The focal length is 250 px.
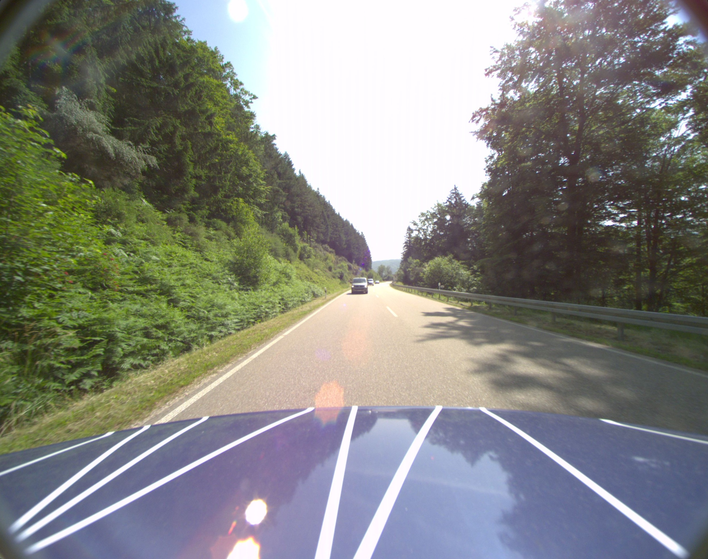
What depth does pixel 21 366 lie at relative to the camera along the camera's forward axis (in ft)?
12.2

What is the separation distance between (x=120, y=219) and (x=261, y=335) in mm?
6951

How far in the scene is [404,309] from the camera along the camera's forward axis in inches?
546

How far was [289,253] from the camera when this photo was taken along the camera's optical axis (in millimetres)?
34484

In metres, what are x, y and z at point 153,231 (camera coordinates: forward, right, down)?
(9.93, -8.04, -2.01)

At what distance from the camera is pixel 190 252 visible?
44.8 ft

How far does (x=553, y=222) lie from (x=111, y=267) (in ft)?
98.9

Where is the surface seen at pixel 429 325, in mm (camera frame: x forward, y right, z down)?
(9025, 2702, 1558)

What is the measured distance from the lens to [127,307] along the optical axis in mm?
6745

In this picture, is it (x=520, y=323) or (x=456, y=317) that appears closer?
(x=520, y=323)

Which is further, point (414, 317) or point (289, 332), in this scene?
point (414, 317)

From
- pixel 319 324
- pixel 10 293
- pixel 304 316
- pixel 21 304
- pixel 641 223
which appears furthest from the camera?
pixel 641 223

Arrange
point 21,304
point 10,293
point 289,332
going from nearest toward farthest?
point 10,293
point 21,304
point 289,332

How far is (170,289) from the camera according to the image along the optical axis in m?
7.84

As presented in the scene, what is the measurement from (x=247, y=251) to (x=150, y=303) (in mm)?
8682

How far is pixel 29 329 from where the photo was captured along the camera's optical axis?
3842mm

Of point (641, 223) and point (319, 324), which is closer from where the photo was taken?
point (319, 324)

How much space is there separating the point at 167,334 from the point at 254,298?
6762 millimetres

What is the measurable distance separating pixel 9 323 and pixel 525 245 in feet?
96.1

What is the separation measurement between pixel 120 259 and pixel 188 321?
265 cm

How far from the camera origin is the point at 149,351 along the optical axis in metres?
5.25

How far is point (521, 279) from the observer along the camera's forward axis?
21.5 m

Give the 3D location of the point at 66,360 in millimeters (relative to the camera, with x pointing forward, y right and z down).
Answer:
(3618, -4202, 1131)
